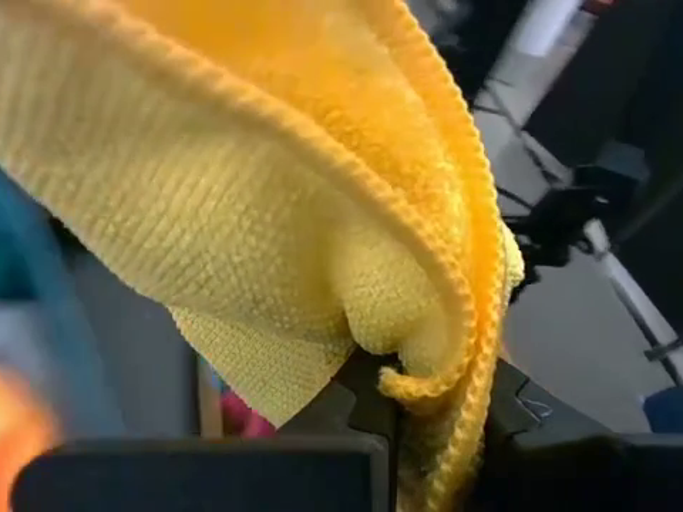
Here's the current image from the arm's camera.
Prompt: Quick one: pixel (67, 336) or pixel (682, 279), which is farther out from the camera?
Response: Pixel (682, 279) sits farther back.

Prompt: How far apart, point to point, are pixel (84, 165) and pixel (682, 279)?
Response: Just about 229.4cm.

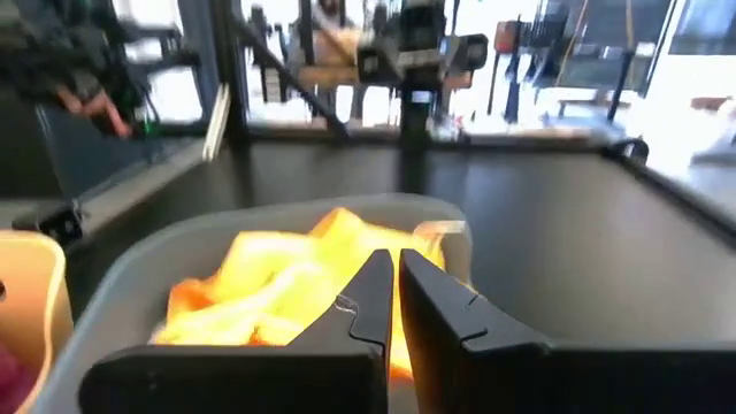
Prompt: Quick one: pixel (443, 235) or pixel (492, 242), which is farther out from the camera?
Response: Pixel (492, 242) sits farther back.

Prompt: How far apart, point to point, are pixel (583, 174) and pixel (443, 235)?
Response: Just about 53.4cm.

